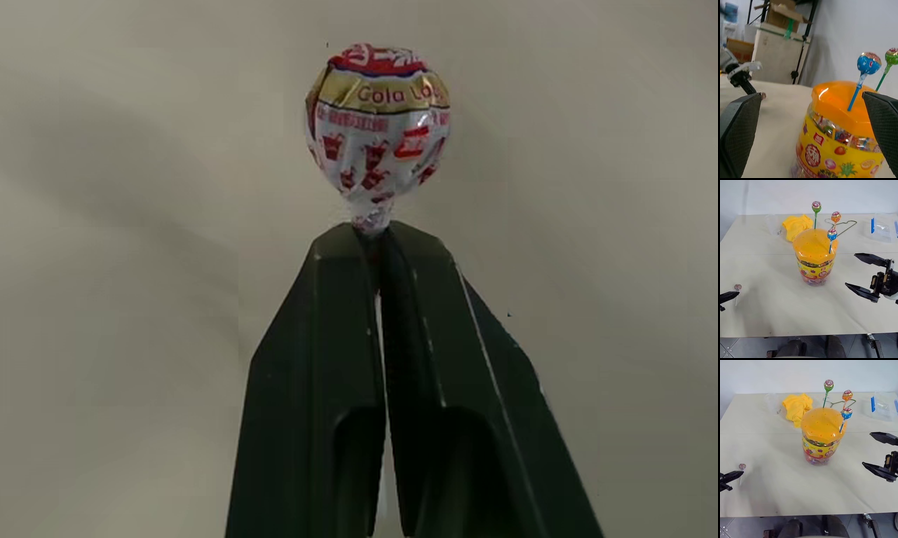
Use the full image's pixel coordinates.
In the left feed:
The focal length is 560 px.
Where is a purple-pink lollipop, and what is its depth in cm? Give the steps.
Location: (373, 136)
Opposite edges: (326, 177), (426, 66)
Apparent size = √((426 - 326)² + (177 - 66)²) = 149 px
Physical size ≈ 2.4 cm
Depth = focal length × physical size / apparent size = 560 × 2.4 / 149 = 9.0 cm
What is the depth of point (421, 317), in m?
0.068
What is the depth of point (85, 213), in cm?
11.7
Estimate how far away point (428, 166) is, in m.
0.088
